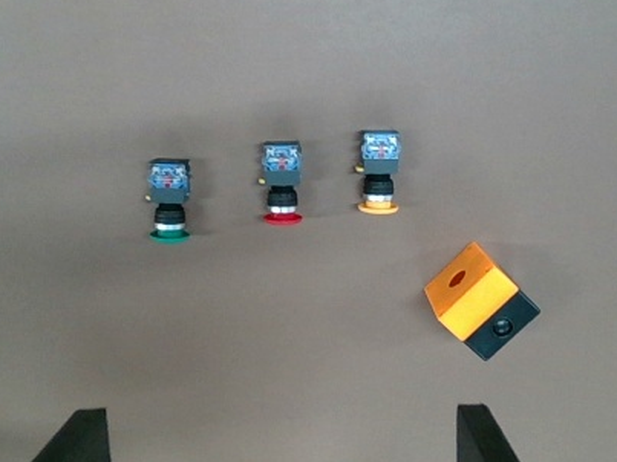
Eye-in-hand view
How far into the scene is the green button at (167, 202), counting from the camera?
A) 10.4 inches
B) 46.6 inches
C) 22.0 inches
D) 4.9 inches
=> C
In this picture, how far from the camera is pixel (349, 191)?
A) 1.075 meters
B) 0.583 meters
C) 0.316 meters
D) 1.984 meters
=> B
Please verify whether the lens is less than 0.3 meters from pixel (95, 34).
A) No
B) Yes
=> A
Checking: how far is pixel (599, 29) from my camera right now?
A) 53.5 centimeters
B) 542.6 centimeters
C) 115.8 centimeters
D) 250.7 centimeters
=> A
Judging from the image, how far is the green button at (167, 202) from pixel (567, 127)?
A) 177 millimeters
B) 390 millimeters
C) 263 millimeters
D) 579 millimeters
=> B
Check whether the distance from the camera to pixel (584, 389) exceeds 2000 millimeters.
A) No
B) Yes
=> A
